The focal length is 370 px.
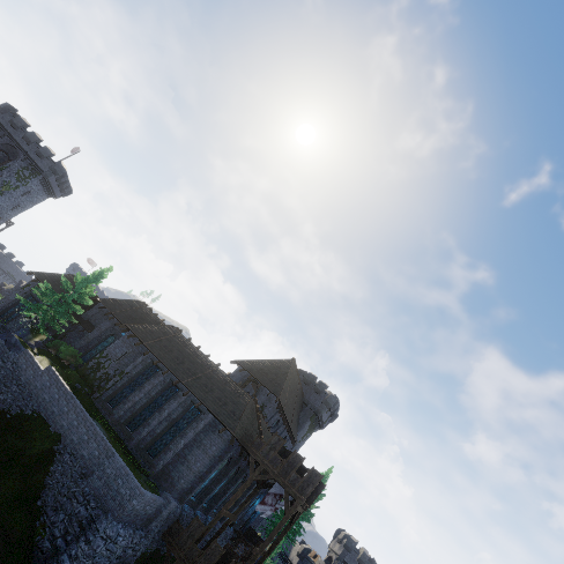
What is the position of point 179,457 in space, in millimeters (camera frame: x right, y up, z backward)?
(-7578, -13298, -28003)

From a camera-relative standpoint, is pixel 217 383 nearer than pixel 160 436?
No

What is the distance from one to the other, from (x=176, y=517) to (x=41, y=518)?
29.5 ft

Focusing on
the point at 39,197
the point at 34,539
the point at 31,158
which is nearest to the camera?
the point at 34,539

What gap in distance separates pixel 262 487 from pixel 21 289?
3320 centimetres

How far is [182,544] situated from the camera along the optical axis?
1019 inches

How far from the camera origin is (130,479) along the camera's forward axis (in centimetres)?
2303

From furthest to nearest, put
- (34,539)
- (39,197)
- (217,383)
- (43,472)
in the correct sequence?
(39,197) → (217,383) → (43,472) → (34,539)

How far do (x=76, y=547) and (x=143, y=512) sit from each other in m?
3.85

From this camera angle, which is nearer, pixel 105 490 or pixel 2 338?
pixel 105 490

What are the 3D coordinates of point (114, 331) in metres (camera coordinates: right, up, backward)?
(-17.58, -5.42, -40.73)

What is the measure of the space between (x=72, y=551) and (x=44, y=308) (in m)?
21.3

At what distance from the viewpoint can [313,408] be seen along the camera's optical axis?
52380 millimetres

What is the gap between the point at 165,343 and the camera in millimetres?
35397

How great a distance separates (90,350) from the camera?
3955 cm

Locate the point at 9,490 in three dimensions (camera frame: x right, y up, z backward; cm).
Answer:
(-1578, -1229, -2244)

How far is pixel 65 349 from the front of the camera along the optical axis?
35.8 metres

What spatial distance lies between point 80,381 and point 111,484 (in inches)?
514

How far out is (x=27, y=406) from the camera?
2754 centimetres

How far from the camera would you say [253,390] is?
46.9 metres

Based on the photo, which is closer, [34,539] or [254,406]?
[34,539]

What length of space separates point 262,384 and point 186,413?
11.2m

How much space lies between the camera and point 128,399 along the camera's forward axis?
104ft
